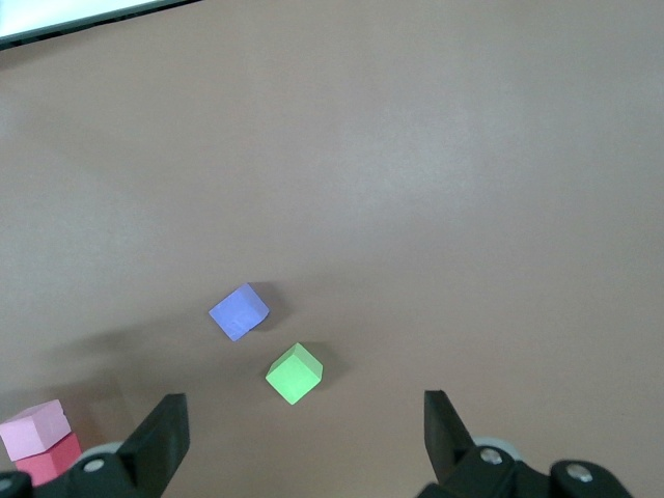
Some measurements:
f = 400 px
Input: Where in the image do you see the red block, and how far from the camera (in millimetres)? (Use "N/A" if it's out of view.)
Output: (x=48, y=459), 626 millimeters
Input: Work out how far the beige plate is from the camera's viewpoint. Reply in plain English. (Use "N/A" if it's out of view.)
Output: N/A
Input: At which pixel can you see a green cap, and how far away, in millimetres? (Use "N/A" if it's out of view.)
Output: N/A
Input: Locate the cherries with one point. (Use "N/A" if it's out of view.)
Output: N/A
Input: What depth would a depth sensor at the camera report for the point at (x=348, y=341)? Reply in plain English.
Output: Estimated at 656 millimeters.
